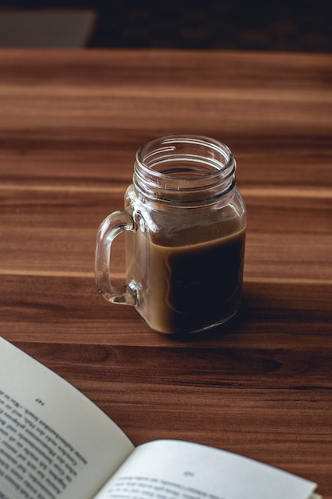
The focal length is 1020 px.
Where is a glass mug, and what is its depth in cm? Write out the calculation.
Location: (178, 237)
Opposite edges: (170, 332), (188, 135)
Size in the image = √((188 - 170)² + (332 - 135)²) = 198 px
Actual size ≈ 13.9 cm
Depth = focal length · actual size / size in the image = 1020 · 13.9 / 198 = 71.6 cm
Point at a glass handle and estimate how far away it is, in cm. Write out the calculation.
Location: (104, 259)
Opposite edges: (111, 213), (114, 302)
Size in the image = √((114 - 111)² + (302 - 213)²) = 89 px
Actual size ≈ 6.4 cm
Depth = focal length · actual size / size in the image = 1020 · 6.4 / 89 = 73.3 cm
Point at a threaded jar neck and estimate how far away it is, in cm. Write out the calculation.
Location: (184, 170)
Opposite edges: (134, 170), (235, 170)
Size in the image = 235 - 134 = 101 px
Actual size ≈ 7.2 cm
Depth = focal length · actual size / size in the image = 1020 · 7.2 / 101 = 72.7 cm
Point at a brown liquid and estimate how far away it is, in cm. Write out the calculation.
Location: (186, 281)
Opposite edges: (130, 279), (241, 279)
Size in the image = 241 - 130 = 111 px
Actual size ≈ 7.9 cm
Depth = focal length · actual size / size in the image = 1020 · 7.9 / 111 = 72.6 cm
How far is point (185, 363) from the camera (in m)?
0.720
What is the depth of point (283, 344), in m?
0.736
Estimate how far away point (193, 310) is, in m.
0.726
